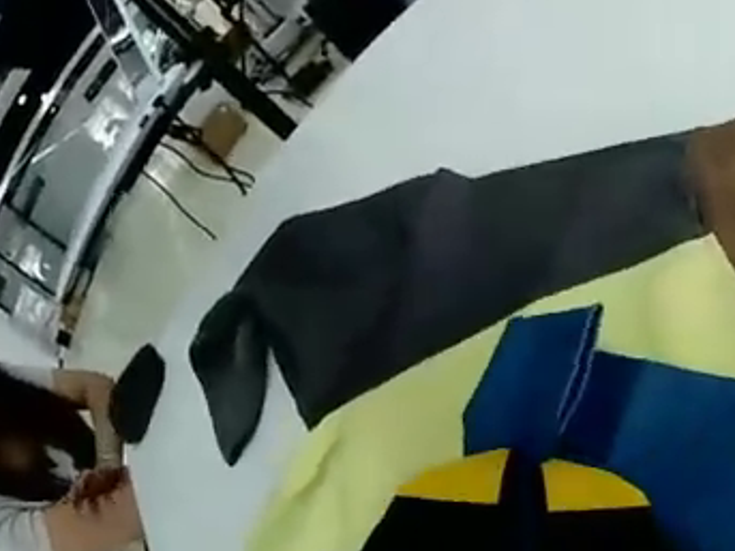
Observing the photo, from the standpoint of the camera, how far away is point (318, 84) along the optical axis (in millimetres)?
2860

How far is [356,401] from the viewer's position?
0.627 feet

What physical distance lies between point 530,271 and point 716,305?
2.79 inches

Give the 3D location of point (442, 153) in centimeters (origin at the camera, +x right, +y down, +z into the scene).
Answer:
(4.0, -6.8, 24.4)

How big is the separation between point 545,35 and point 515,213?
145 mm

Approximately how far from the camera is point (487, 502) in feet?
0.272

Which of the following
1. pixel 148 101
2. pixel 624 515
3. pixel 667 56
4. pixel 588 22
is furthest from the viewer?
pixel 148 101

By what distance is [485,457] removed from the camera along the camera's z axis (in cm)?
10.3

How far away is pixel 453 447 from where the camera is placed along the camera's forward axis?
5.96 inches

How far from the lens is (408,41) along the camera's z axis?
0.369m

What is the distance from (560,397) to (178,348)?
0.351 meters

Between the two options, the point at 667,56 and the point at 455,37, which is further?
the point at 455,37

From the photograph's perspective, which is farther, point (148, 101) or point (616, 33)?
point (148, 101)

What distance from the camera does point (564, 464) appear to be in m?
0.095

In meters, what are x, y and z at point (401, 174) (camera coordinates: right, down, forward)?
(0.019, -0.058, 0.260)

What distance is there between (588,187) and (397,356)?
0.104m

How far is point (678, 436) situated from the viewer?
3.92 inches

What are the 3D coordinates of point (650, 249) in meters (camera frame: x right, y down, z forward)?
(0.094, -0.008, 0.131)

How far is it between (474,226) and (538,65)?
0.116 m

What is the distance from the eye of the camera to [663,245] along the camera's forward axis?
0.128 metres

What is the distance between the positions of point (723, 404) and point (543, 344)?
58 millimetres

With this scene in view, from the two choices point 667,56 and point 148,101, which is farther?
point 148,101

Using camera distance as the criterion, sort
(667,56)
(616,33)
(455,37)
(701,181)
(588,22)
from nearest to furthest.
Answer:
(701,181), (667,56), (616,33), (588,22), (455,37)
